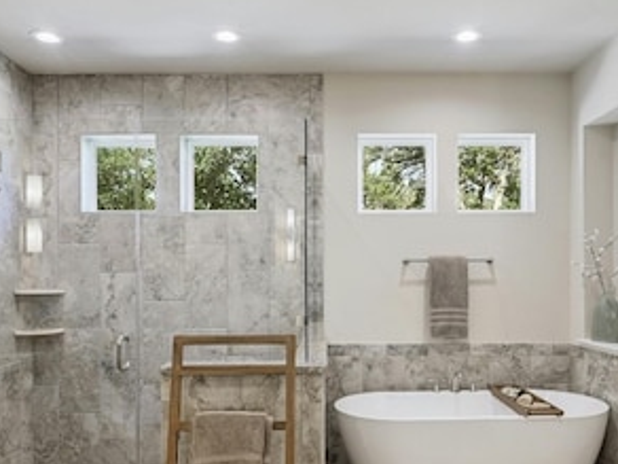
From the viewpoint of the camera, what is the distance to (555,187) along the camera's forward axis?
13.4ft

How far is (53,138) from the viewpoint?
408 cm

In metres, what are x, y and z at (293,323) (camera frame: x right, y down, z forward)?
(-0.07, 0.44, 2.80)

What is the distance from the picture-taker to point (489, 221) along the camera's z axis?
4.08 metres

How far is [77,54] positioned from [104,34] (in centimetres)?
40

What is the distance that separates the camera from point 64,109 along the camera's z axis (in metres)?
4.19

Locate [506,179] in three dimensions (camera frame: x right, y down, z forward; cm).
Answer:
(139, -36, 420)

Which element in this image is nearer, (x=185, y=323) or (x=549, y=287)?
(x=185, y=323)

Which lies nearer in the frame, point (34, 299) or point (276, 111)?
point (34, 299)

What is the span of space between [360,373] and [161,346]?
1.66 metres

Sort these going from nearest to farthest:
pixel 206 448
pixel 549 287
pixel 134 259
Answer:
pixel 206 448 < pixel 134 259 < pixel 549 287

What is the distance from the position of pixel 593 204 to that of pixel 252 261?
239 centimetres

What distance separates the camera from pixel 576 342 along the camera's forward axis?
12.7 ft

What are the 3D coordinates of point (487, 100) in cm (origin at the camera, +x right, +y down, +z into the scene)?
(122, -87, 413)

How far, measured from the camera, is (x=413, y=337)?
4003 millimetres

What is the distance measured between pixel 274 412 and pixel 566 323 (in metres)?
2.42

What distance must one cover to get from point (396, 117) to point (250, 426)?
2499mm

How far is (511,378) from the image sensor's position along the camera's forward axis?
3910 millimetres

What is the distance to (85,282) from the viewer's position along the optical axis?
9.70 ft

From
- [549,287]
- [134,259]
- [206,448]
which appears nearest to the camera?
[206,448]

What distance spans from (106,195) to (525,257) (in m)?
2.70

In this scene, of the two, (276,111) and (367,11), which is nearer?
(367,11)

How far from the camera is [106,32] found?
3.52m
